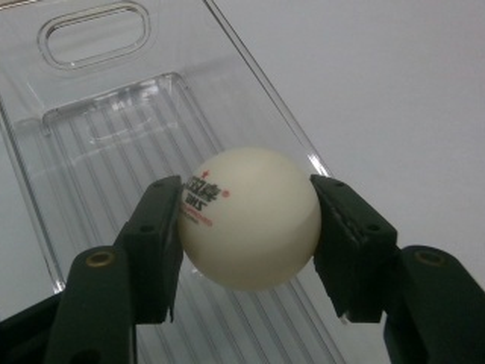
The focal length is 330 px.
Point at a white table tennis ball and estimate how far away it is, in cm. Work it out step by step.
Pixel: (250, 210)
Opposite edges: (181, 209), (319, 229)
Span in pixels = sqrt((319 - 181)^2 + (229 - 209)^2) = 139 px
Real span: about 3.7 cm
Depth = focal length * real span / span in pixels = 330 * 3.7 / 139 = 8.8 cm
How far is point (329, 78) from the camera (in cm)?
23.6
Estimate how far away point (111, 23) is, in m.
0.228
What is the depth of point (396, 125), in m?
0.228
